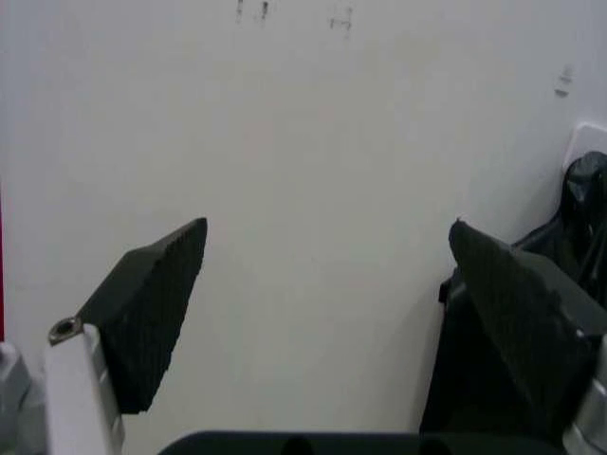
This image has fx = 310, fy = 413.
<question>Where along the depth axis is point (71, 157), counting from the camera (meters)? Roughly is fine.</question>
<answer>0.41 m</answer>
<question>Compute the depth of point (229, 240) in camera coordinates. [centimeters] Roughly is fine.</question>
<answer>42 cm</answer>
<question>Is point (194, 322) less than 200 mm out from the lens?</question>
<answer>No</answer>
